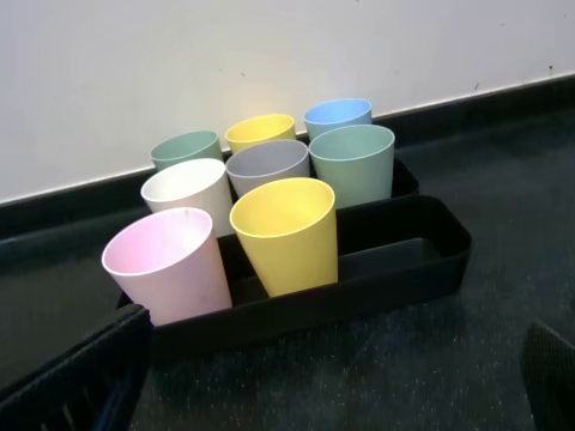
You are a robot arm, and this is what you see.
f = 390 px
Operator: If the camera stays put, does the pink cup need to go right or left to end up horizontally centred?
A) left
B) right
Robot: B
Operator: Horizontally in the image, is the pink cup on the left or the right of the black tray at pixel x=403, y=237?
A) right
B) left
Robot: B
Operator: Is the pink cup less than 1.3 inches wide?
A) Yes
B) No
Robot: B
